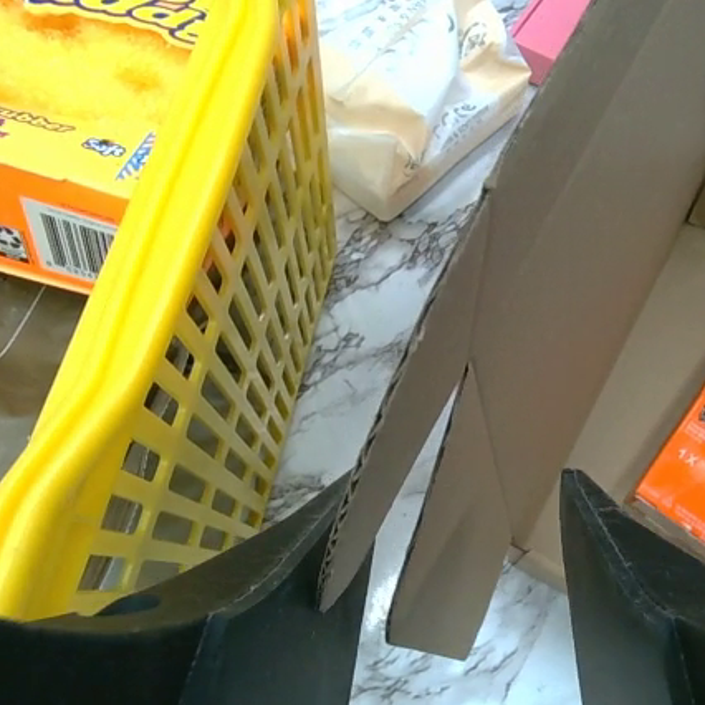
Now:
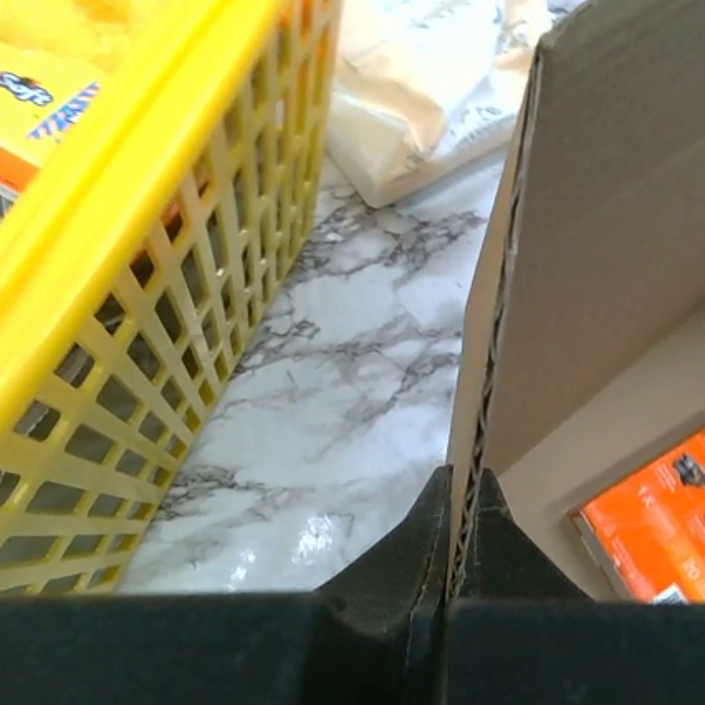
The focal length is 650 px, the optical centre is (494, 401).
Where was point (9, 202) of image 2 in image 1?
[109, 239]
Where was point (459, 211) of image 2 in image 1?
[461, 206]
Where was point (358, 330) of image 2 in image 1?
[398, 329]
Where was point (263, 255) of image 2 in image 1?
[302, 274]
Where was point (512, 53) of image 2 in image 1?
[471, 54]
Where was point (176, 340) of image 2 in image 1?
[248, 348]
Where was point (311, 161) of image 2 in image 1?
[323, 189]
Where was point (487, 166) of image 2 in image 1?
[475, 161]
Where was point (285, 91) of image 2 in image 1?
[290, 123]
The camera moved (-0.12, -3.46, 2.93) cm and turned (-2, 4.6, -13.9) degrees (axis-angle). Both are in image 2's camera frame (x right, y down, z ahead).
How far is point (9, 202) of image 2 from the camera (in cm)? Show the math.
Same point in image 1: (109, 239)
Lens distortion: too large to triangulate
Depth by eye: about 13.6 cm
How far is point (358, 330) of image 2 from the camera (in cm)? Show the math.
Same point in image 1: (398, 329)
Lens distortion: small
Without the rotation = (398, 329) rotated by (2, -4.6, 13.9) degrees = (367, 277)
Disparity in y = 277 - 330 = -53 px
Pixels from centre = 277 - 401 = -124 px
Depth = (focal length * move down - pixels from centre * move ahead) / disparity = (650 * (-3.46) - (-124) * 2.93) / (-53) = (-2249 - (-363.32)) / (-53) = -1885.68 / (-53) = 35.6 cm
